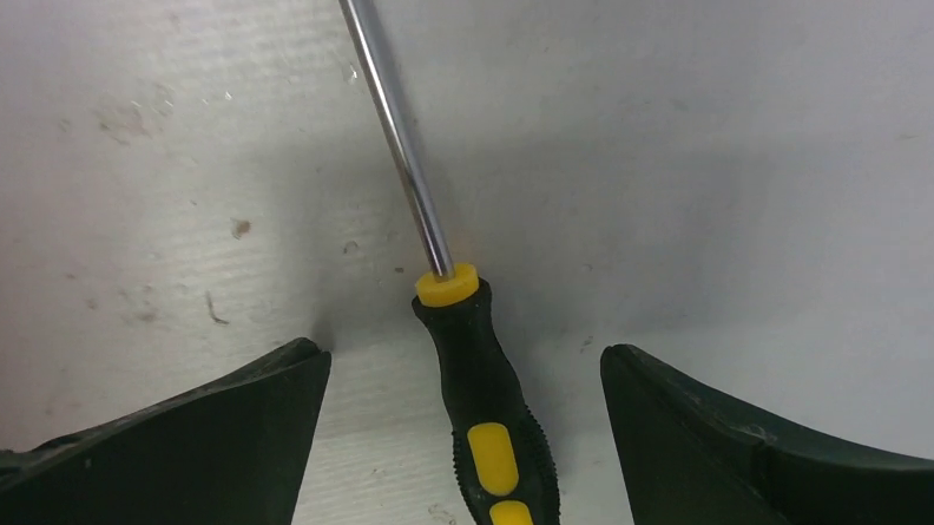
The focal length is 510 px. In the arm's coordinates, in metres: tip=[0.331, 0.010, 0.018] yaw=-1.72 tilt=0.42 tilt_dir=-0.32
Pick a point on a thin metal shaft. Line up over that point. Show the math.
Thin metal shaft: pixel (389, 87)
Spot straight below the gripper: (460, 345)
Gap right in the picture ~ -0.017 m
Gap up in the picture ~ 0.070 m
Picture right, in the arm's axes = (cos(yaw), sin(yaw)) = (cos(-1.72), sin(-1.72)) = (-0.149, -0.989)
Picture up, in the arm's axes = (-sin(yaw), cos(yaw)) = (0.989, -0.149)
Move = gap right * picture right + gap up * picture up = -0.017 * (-0.149, -0.989) + 0.070 * (0.989, -0.149) = (0.072, 0.006) m
New position = tip + move = (0.331, 0.010) + (0.072, 0.006) = (0.403, 0.016) m
Length of the move = sqrt(0.072**2 + 0.006**2) = 0.072 m
Lined up already (within 0.02 m)? 0.072 >= 0.02, so no
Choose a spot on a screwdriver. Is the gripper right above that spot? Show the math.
Screwdriver: pixel (505, 465)
Spot straight below the gripper: (460, 345)
Gap right in the picture ~ 0.012 m
Gap up in the picture ~ -0.031 m
Picture right, in the arm's axes = (cos(yaw), sin(yaw)) = (cos(-1.72), sin(-1.72)) = (-0.149, -0.989)
Picture up, in the arm's axes = (-sin(yaw), cos(yaw)) = (0.989, -0.149)
Move = gap right * picture right + gap up * picture up = 0.012 * (-0.149, -0.989) + (-0.031) * (0.989, -0.149) = (-0.032, -0.007) m
New position = tip + move = (0.331, 0.010) + (-0.032, -0.007) = (0.299, 0.003) m
Length of the move = sqrt((-0.032)**2 + (-0.007)**2) = 0.033 m
Lined up (within 0.02 m)? 0.033 >= 0.02, so no
